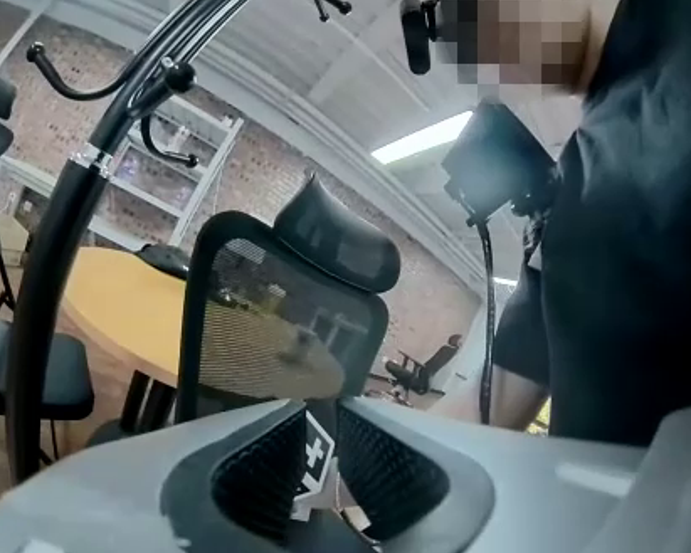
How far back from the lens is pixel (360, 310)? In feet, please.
Roughly 2.0 feet from the viewpoint.
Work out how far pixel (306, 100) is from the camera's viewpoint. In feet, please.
Approximately 7.9 feet.
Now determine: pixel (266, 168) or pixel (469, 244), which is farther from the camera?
It's pixel (469, 244).
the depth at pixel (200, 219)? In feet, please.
I'd estimate 8.1 feet.
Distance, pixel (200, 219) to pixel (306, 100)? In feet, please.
They're about 5.8 feet apart.
